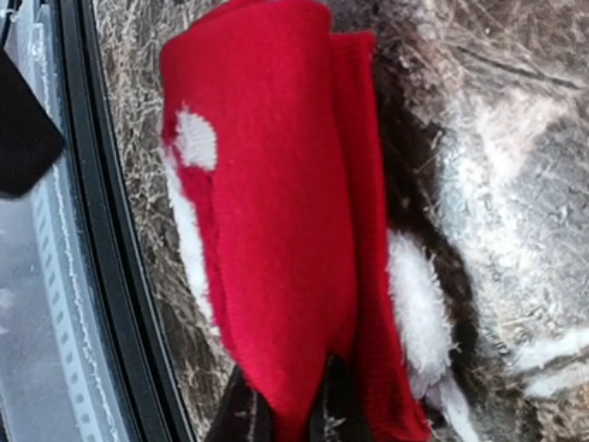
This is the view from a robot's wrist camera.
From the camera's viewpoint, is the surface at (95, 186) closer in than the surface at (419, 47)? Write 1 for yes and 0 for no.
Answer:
0
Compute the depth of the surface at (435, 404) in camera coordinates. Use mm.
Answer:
Roughly 80 mm from the viewpoint.
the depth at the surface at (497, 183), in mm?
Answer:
About 71 mm from the camera.
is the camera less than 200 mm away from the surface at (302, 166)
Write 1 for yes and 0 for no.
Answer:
1
